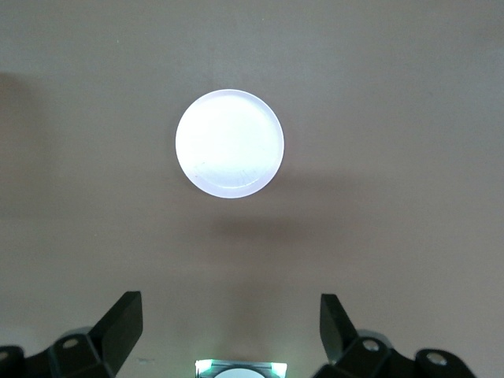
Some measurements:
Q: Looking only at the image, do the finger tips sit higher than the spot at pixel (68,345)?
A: Yes
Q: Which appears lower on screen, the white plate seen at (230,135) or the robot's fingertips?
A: The robot's fingertips
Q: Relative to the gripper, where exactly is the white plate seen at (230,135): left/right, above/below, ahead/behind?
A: Left: 0.026 meters, up: 0.111 meters and forward: 0.379 meters
